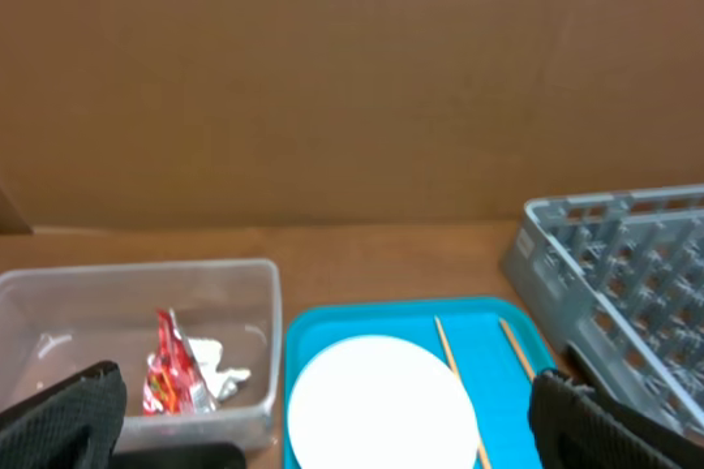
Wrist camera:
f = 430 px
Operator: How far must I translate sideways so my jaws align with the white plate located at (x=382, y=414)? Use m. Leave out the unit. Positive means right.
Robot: +0.055
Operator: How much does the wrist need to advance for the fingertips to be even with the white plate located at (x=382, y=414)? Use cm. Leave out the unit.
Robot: 24.4
